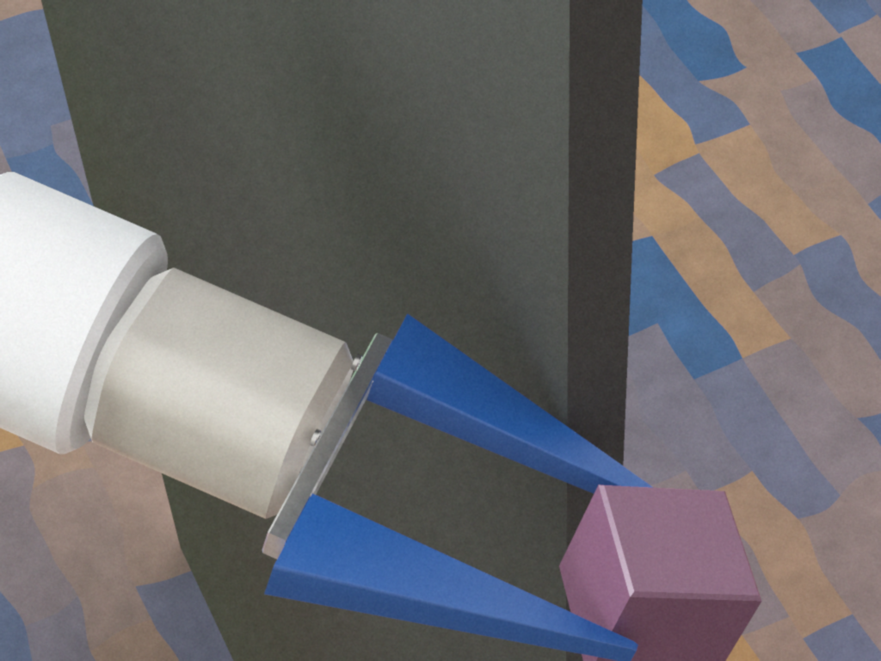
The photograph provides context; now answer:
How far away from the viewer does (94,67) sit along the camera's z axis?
1.283 metres

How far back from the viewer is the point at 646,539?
1.846ft

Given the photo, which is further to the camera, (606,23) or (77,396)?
(77,396)

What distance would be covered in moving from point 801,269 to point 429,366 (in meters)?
1.558

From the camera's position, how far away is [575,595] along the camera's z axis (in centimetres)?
58.5

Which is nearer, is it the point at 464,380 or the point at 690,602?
the point at 690,602

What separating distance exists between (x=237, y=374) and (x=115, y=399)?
0.114ft

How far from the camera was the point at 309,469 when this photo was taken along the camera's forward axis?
569mm

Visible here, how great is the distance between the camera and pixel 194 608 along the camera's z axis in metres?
1.884

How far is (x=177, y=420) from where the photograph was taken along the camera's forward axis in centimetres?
56.1

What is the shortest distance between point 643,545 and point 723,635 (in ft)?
0.117

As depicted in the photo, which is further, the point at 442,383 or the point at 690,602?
the point at 442,383

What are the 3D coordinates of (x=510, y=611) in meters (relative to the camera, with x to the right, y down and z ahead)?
(0.019, 0.076, 0.552)

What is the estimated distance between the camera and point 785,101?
2.280m

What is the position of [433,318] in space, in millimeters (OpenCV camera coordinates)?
(-3, -4, 713)

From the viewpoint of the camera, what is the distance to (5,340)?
1.823 ft

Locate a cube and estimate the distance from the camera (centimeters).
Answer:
(662, 572), 55.5 centimeters

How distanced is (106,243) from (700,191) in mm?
1677
